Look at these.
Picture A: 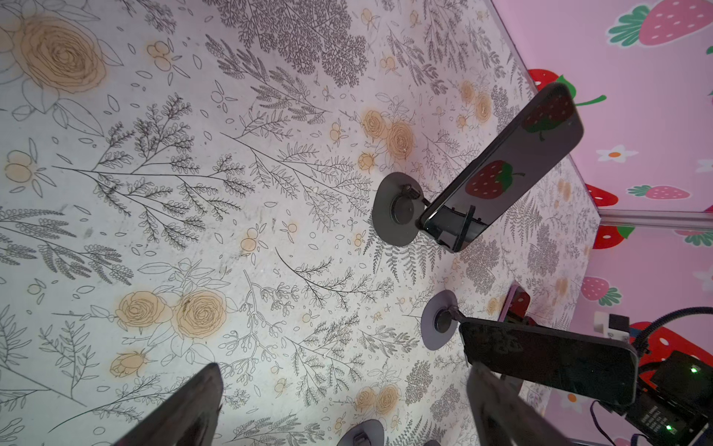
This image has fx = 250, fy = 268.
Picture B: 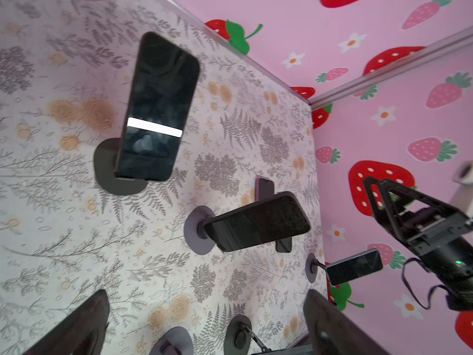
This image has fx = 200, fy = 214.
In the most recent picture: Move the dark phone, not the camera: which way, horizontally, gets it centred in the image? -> left
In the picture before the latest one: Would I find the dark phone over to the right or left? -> right
